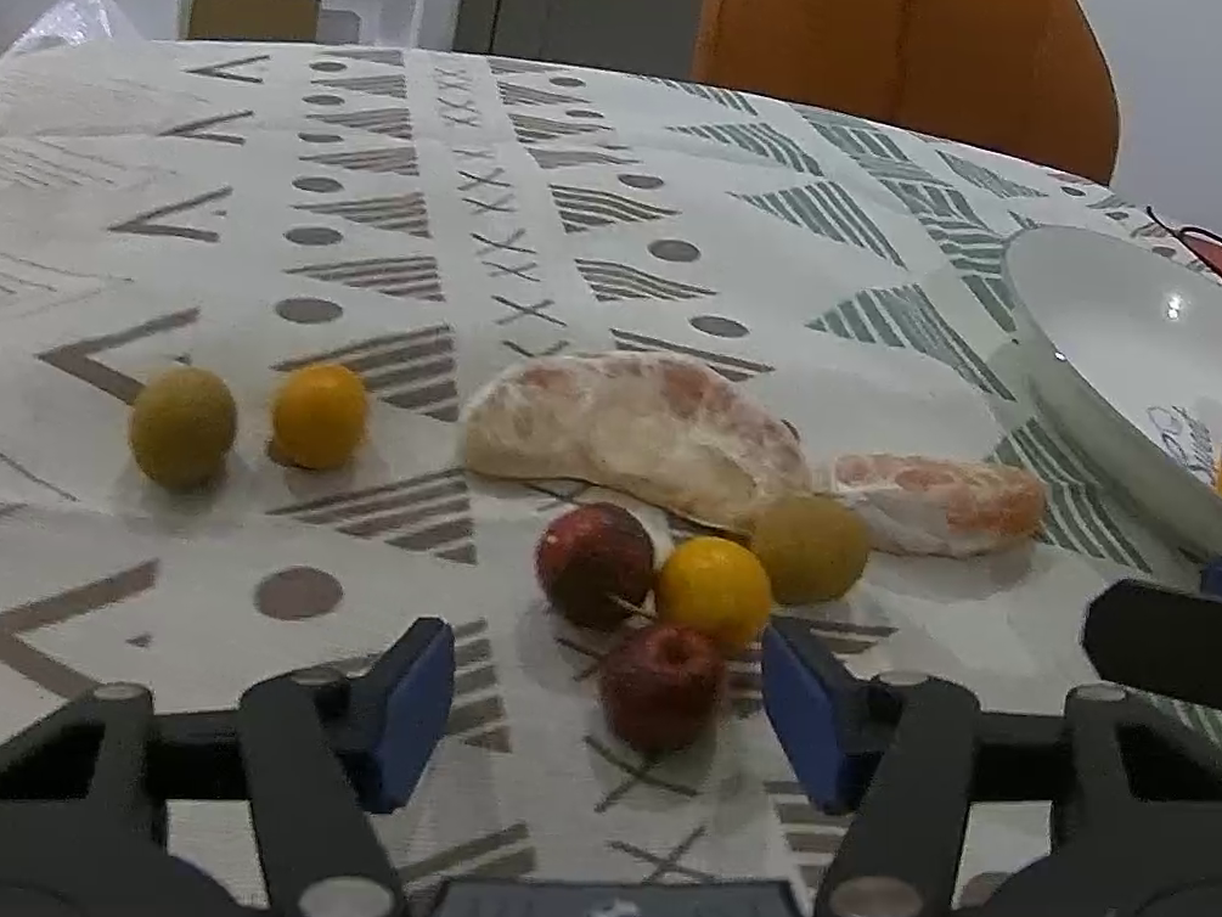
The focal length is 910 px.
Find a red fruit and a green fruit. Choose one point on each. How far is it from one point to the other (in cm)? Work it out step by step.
Red fruit: pixel (592, 557), depth ≈ 17.7 cm
Green fruit: pixel (815, 546), depth ≈ 19.6 cm
Offset in the image plane ≈ 4.9 cm
Depth offset = 19.6 - 17.7 = 1.9 cm
Straight-line distance = √(offset in the image plane² + depth offset²) = √(4.9² + 1.9²) = 5.3 cm
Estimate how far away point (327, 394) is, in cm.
20.0
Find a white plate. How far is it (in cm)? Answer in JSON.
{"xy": [1146, 354], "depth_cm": 34.1}
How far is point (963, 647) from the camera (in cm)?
20.1
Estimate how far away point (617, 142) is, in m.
0.392
